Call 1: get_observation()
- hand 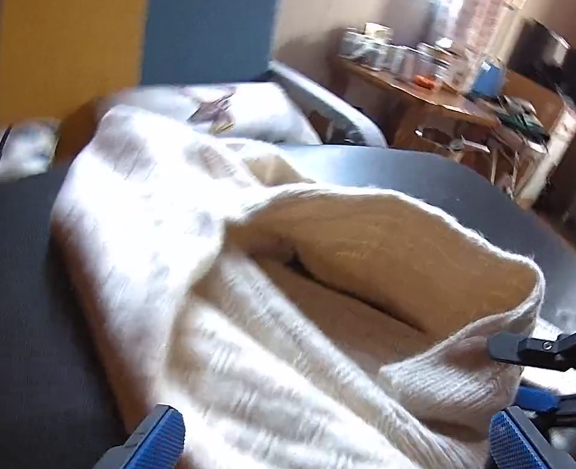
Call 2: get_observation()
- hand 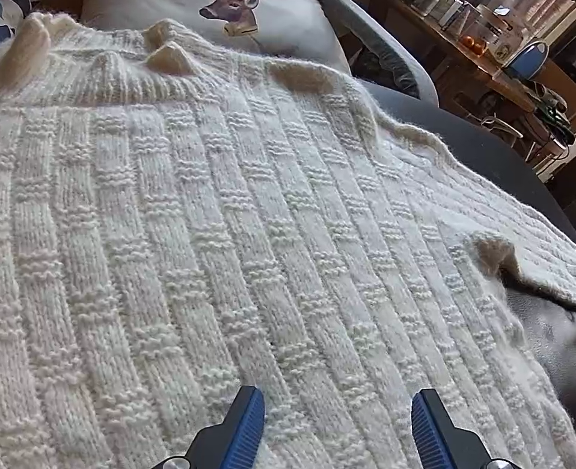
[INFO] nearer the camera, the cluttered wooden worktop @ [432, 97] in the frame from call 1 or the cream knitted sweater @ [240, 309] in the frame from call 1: the cream knitted sweater
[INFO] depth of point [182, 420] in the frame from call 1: 10.8 centimeters
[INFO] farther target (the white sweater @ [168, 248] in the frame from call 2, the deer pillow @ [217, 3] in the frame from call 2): the deer pillow
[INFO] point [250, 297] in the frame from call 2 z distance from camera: 14.0 centimeters
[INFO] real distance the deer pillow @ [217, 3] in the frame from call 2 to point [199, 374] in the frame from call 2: 59.8 centimeters
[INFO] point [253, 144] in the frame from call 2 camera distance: 19.6 centimeters
